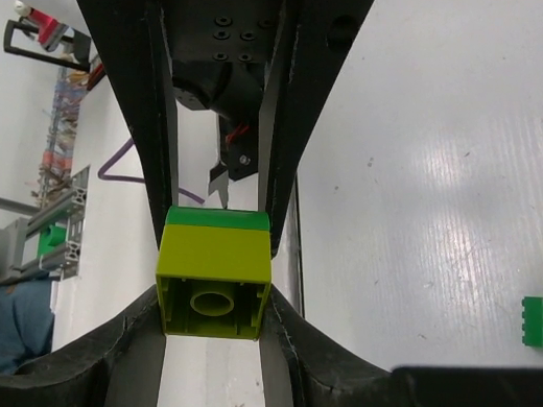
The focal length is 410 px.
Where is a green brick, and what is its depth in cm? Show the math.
Pixel: (535, 321)
Opposite edges: (534, 296), (534, 348)
Apparent size = 348 − 296 = 52 px
Physical size ≈ 3.2 cm
Distance = focal length × physical size ÷ apparent size = 410 × 3.2 ÷ 52 = 25.2 cm
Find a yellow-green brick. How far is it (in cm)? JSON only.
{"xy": [214, 274], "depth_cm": 11.2}
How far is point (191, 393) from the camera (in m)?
0.504
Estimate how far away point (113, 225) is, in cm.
74.4
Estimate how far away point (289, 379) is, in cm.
6.5
